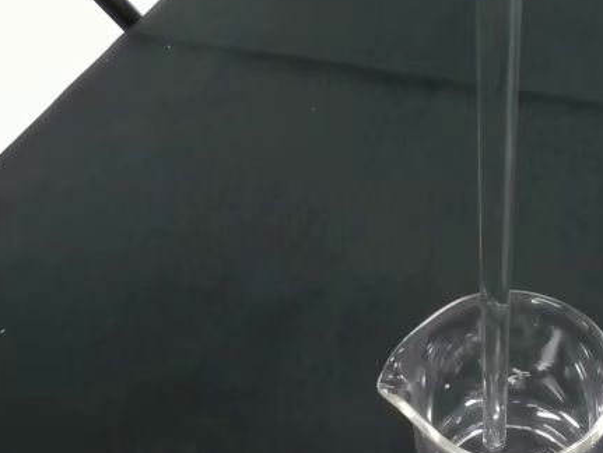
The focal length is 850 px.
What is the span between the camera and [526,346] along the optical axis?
0.963 ft

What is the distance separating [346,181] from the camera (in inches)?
18.66

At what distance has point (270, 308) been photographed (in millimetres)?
420

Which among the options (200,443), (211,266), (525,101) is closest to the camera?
(200,443)

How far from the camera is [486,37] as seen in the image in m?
0.540

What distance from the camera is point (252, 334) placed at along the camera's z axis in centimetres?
41.1

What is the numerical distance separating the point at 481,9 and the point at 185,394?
0.325m

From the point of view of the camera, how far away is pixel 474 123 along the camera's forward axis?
488 millimetres

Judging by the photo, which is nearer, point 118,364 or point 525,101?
point 118,364

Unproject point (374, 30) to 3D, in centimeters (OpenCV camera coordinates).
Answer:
(4.9, -13.1, 57.2)

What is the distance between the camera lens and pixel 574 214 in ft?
1.395

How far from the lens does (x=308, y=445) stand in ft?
1.190

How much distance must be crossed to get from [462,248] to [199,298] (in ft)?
0.442

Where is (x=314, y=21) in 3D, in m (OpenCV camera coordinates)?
(0.009, -0.141, 0.593)

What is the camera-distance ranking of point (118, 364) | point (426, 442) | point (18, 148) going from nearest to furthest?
point (426, 442)
point (118, 364)
point (18, 148)

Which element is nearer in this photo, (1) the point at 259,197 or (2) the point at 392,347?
(2) the point at 392,347

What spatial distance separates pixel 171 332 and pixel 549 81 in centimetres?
26.3

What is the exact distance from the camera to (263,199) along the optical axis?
477mm

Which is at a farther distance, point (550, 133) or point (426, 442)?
point (550, 133)

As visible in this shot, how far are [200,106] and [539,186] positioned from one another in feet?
0.729

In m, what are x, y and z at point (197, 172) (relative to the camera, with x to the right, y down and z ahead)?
(-0.060, -0.031, 0.503)

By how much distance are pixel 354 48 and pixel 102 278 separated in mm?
226

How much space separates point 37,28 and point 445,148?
1.198 meters
